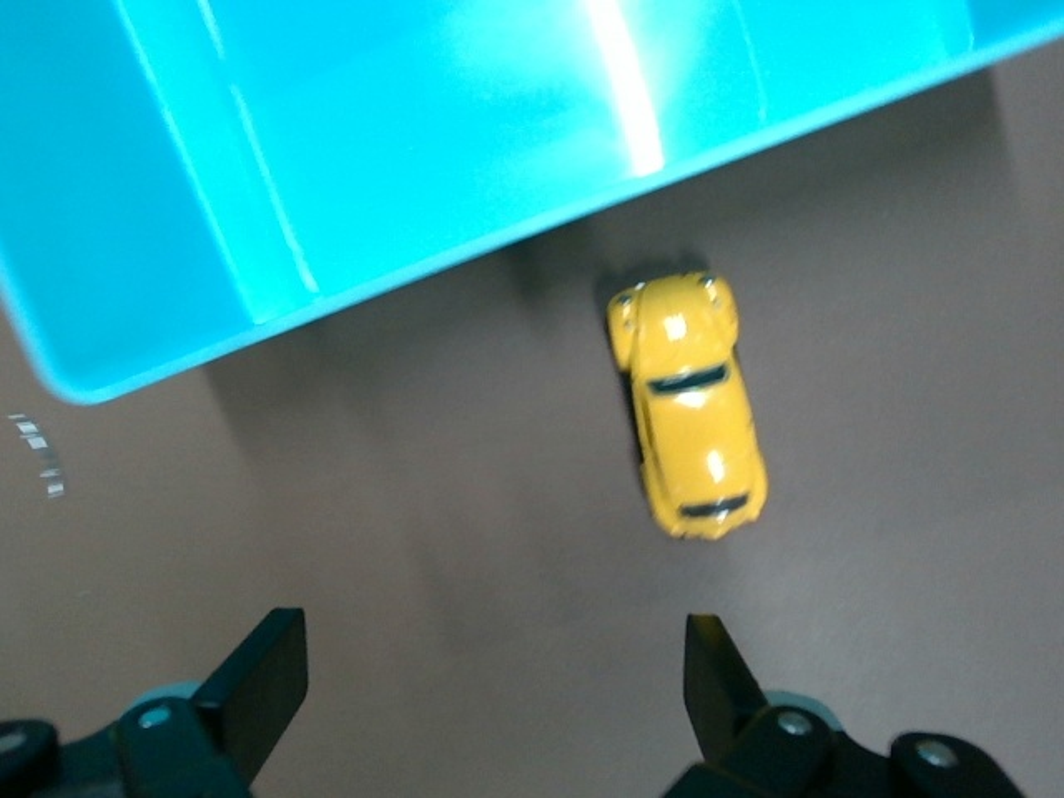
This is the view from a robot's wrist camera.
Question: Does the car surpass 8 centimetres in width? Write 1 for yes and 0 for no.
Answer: 0

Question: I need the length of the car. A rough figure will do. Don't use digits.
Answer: eleven centimetres

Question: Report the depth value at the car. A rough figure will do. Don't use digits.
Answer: twenty-four centimetres

